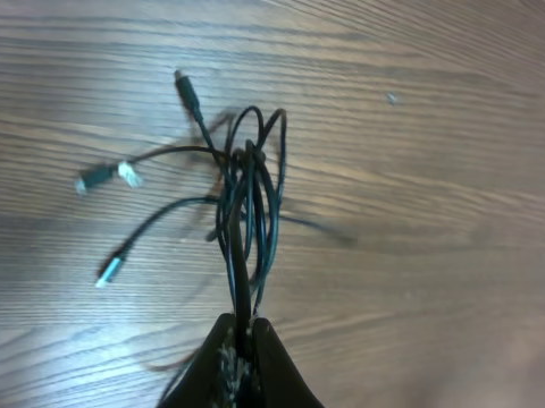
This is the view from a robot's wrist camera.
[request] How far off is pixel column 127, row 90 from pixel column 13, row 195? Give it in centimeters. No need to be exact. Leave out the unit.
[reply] 11
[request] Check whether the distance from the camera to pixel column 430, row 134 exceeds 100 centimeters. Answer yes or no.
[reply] No
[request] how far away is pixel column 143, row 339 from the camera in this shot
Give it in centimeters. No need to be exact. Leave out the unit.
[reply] 32
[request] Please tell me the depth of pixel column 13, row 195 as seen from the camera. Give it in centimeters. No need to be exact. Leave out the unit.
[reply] 25
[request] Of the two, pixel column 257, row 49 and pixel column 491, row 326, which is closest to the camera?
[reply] pixel column 257, row 49
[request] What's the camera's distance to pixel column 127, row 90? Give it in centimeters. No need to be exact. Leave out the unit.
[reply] 27
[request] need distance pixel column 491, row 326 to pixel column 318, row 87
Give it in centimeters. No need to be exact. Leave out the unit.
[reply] 44
